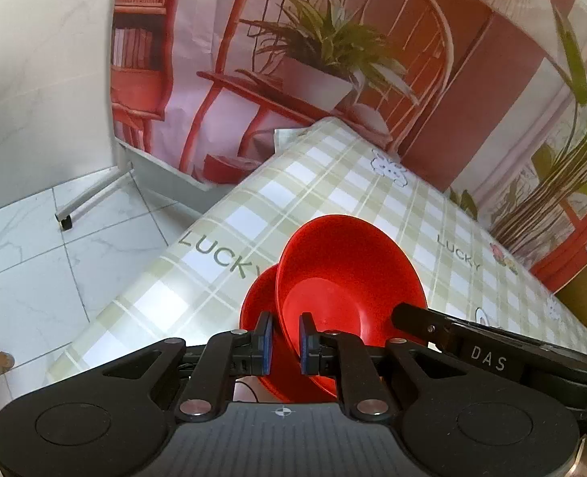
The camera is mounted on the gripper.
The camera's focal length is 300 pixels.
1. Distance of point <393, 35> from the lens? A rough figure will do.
378 mm
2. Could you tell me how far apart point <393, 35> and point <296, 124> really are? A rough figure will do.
273 mm
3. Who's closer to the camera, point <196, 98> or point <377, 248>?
point <377, 248>
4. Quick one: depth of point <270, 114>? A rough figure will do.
586 mm
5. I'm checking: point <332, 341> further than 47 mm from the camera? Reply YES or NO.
YES
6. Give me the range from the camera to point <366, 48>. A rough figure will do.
416 mm
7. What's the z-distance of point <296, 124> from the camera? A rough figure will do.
585 mm
